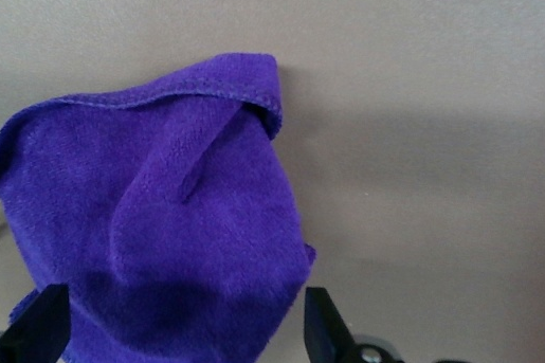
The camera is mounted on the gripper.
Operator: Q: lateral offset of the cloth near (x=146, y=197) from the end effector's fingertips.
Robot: Left by 1.5 centimetres.
